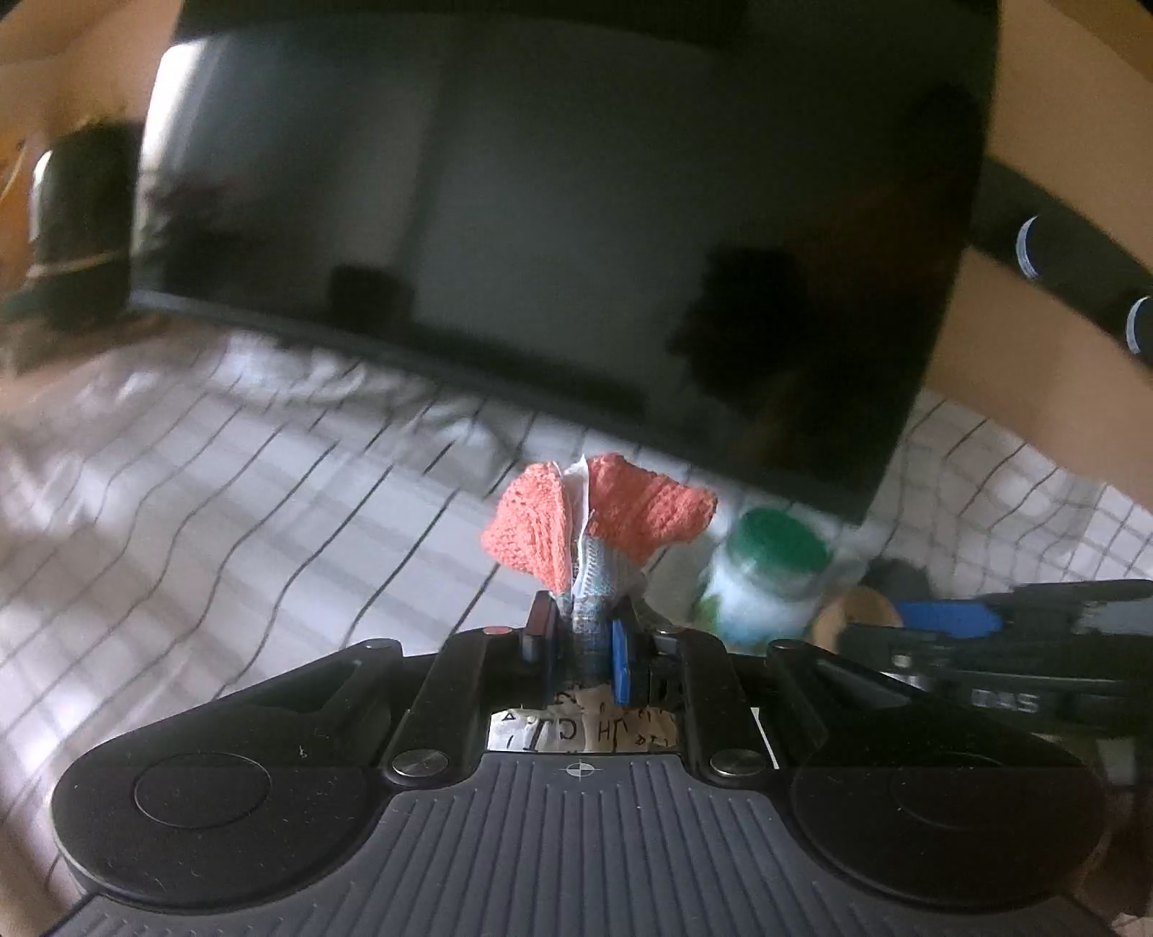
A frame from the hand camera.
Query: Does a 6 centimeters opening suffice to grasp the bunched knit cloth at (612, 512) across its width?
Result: Yes.
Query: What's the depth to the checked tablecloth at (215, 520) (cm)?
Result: 29.0 centimeters.
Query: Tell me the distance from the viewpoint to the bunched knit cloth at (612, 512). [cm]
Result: 15.4 centimeters.
